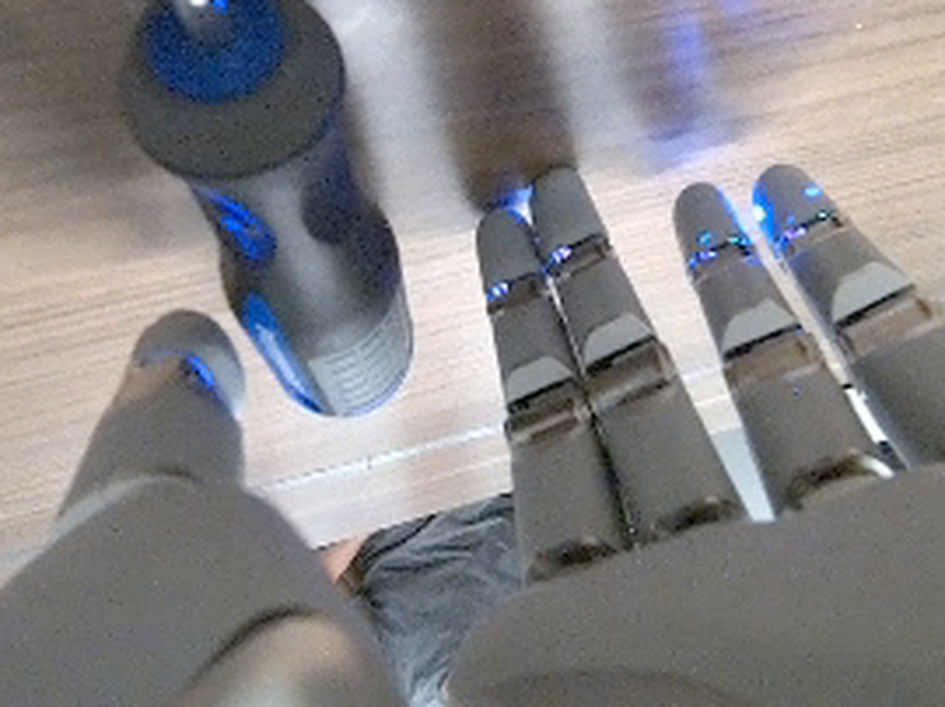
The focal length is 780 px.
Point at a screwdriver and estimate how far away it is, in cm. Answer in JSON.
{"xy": [232, 75], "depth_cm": 9.6}
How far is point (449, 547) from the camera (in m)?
1.36
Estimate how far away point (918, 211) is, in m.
0.29
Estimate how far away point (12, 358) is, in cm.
18.7
